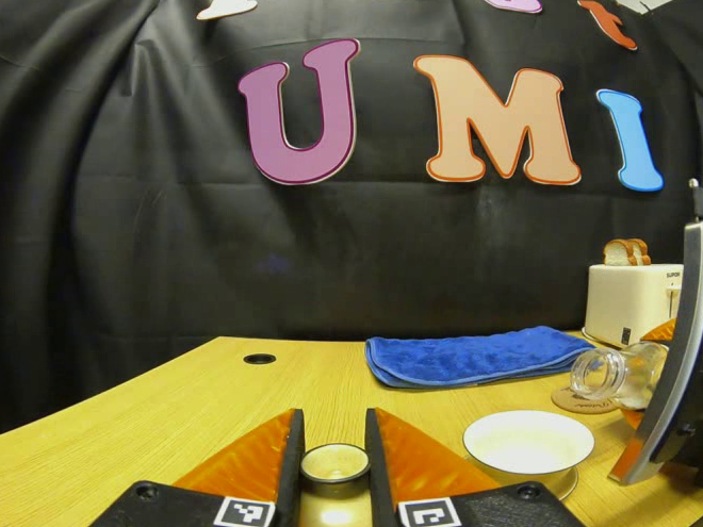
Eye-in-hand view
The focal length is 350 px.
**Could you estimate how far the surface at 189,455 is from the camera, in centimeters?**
22.0

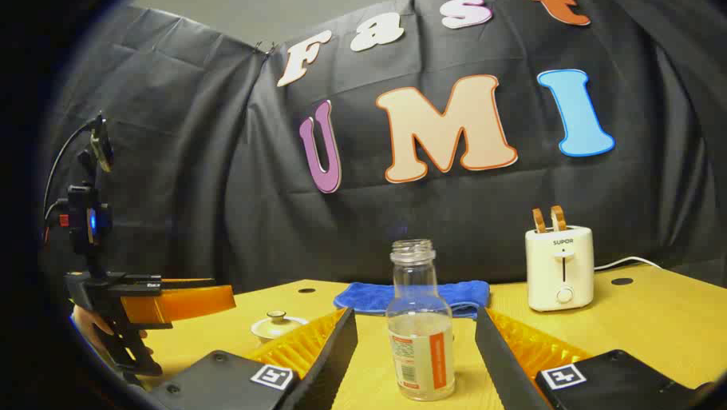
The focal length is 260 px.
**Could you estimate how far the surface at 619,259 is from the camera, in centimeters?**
38.7

